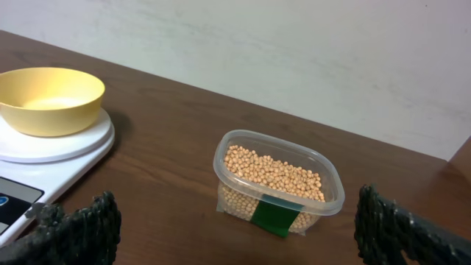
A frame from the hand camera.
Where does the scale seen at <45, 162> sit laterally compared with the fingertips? 8.3 in left, approximately.
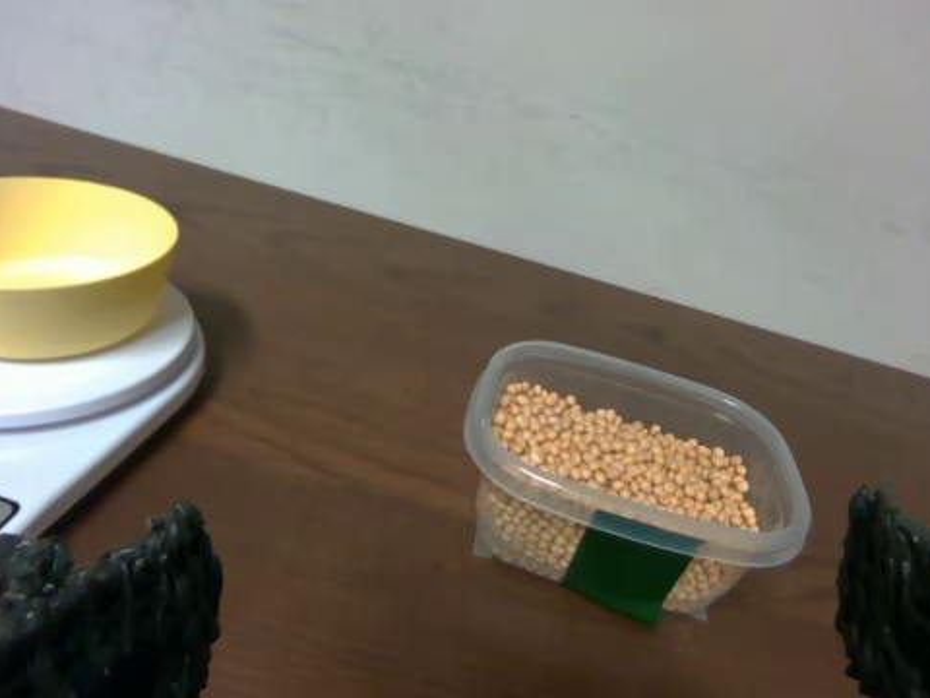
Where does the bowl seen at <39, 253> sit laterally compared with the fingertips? 10.0 in left, approximately.
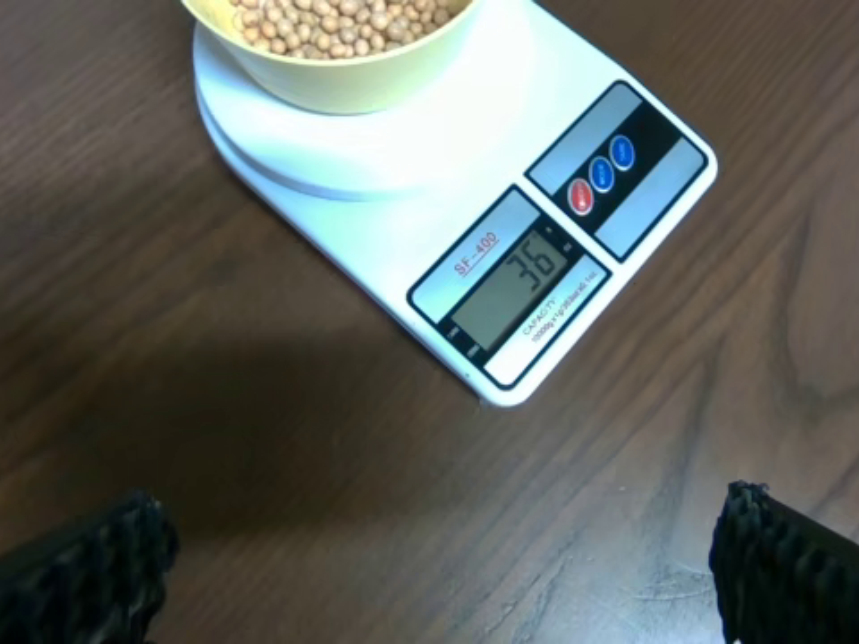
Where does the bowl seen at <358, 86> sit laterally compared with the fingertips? 1.3 in left, approximately.
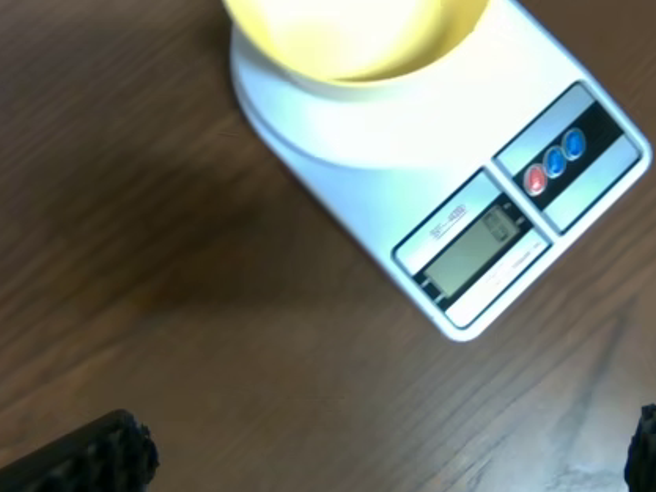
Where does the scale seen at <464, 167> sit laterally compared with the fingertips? 1.5 in right, approximately.
